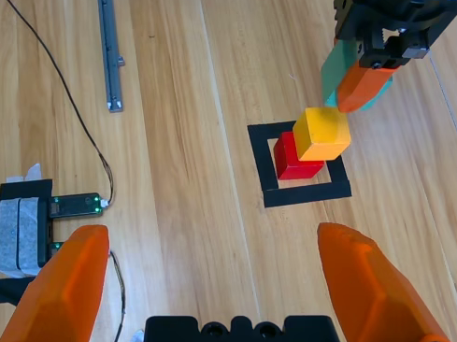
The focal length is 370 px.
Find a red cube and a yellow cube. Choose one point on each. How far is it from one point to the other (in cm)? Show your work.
Red cube: pixel (290, 168), depth ≈ 38.7 cm
Yellow cube: pixel (321, 133), depth ≈ 34.2 cm
Gap across the image ≈ 3.4 cm
Depth gap = 38.7 - 34.2 = 4.5 cm
Straight-line distance = √(gap across the image² + depth gap²) = √(3.4² + 4.5²) = 5.6 cm
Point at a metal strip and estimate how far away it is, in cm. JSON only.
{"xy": [113, 61], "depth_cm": 43.0}
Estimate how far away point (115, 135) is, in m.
0.421
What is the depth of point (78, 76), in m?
0.437
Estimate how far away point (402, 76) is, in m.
0.460
